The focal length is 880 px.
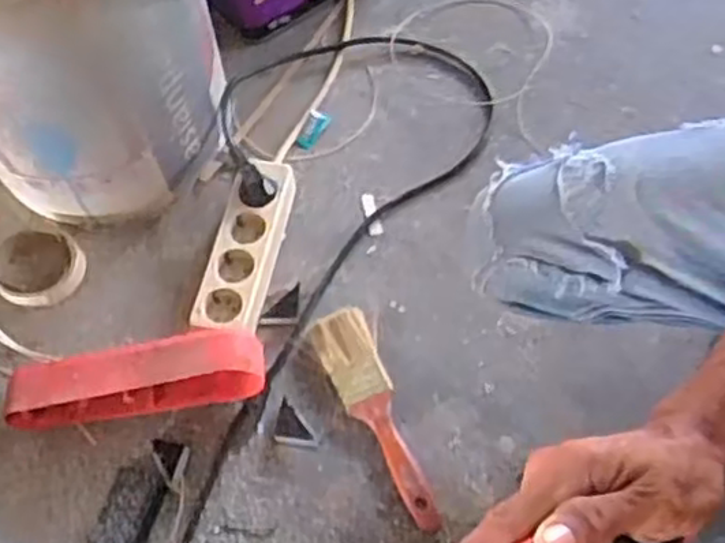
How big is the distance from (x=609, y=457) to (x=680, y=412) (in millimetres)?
69

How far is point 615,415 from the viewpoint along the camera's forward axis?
0.793 m

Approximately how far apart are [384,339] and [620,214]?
28.9 cm

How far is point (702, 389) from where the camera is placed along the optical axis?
458mm

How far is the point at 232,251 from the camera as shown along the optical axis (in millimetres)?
860

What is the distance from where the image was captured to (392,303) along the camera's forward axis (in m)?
0.851

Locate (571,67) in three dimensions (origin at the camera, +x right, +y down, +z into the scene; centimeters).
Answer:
(23.1, -22.6, 97.1)

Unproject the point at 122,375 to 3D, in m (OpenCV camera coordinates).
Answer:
(-0.212, 0.092, 0.779)

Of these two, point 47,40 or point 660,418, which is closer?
point 660,418

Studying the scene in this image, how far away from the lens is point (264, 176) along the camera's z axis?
0.892m

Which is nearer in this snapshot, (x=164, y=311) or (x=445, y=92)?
(x=164, y=311)

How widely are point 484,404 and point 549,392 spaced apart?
0.061 metres

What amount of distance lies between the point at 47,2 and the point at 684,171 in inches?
18.98

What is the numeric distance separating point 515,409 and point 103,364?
14.68 inches

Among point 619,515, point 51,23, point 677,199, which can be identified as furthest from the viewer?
point 51,23

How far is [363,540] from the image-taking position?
0.753 m

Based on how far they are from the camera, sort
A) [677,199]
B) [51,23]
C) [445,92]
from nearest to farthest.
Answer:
1. [677,199]
2. [51,23]
3. [445,92]

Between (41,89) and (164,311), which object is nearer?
(41,89)

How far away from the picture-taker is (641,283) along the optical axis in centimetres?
62.0

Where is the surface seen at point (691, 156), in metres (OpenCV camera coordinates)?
(0.231, -0.081, 0.615)

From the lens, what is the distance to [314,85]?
1002 millimetres

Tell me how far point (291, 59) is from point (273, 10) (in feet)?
0.199

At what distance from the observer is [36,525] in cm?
77.3
